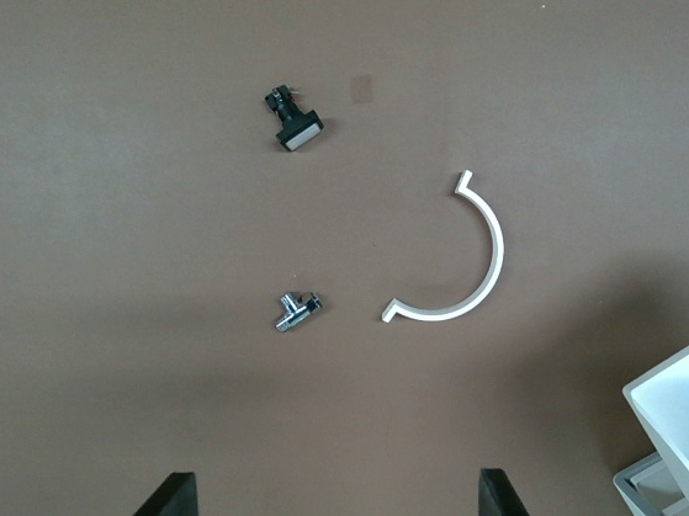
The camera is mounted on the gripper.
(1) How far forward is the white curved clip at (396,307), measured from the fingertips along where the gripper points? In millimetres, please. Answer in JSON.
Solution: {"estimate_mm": 400}
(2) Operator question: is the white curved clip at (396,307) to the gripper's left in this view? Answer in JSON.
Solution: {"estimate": false}
